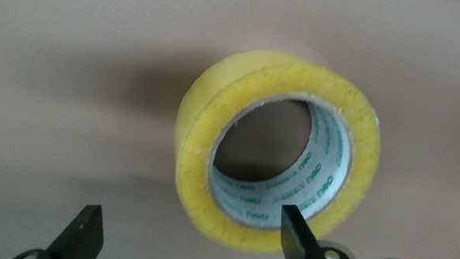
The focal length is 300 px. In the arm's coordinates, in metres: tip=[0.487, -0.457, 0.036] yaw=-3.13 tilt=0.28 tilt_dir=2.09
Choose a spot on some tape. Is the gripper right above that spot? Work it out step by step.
Tape: pixel (236, 213)
Where the gripper would land: (192, 211)
Gap right in the picture ~ 0.023 m
Gap up in the picture ~ 0.000 m
Picture right, in the arm's axes = (cos(yaw), sin(yaw)) = (cos(-3.13), sin(-3.13)) = (-1.000, -0.012)
Picture up, in the arm's axes = (-sin(yaw), cos(yaw)) = (0.012, -1.000)
Move = gap right * picture right + gap up * picture up = 0.023 * (-1.000, -0.012) + 0.000 * (0.012, -1.000) = (-0.023, 0.000) m
New position = tip + move = (0.487, -0.457) + (-0.023, 0.000) = (0.464, -0.457) m
Length of the move = sqrt((-0.023)**2 + 0.000**2) = 0.023 m
Lined up (within 0.02 m)? 0.023 >= 0.02, so no
